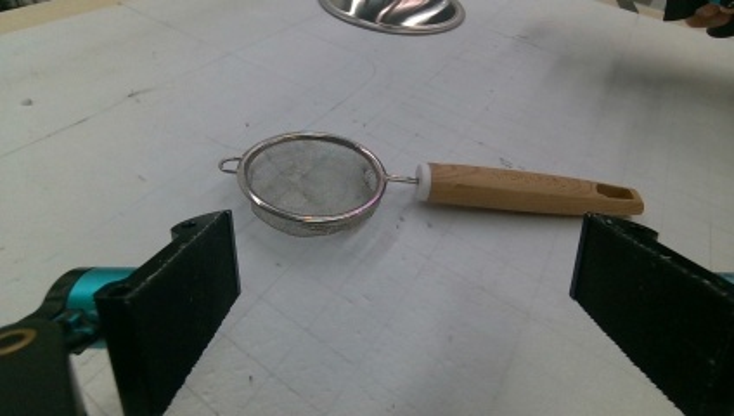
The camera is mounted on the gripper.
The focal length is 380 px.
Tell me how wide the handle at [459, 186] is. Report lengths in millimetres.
20
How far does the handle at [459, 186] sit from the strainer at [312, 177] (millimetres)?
75
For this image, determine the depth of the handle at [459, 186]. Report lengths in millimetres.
181
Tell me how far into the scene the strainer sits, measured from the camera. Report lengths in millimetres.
196
